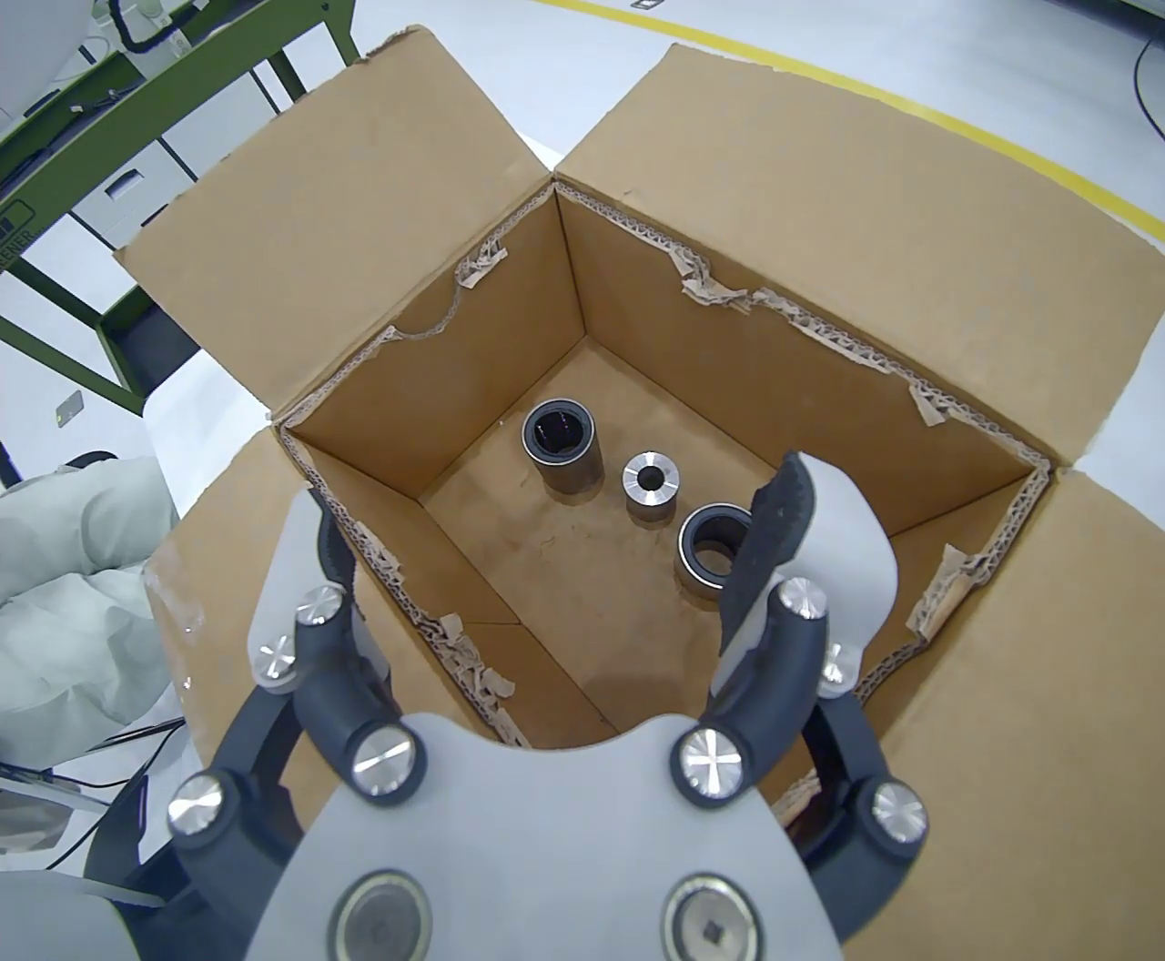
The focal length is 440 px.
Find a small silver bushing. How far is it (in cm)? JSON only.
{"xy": [714, 531], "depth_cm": 26.7}
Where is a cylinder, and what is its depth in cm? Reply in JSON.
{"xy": [560, 439], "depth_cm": 32.2}
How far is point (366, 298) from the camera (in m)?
0.246
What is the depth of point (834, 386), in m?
0.215
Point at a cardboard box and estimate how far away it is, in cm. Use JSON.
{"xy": [758, 265], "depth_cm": 20.8}
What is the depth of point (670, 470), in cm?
29.0
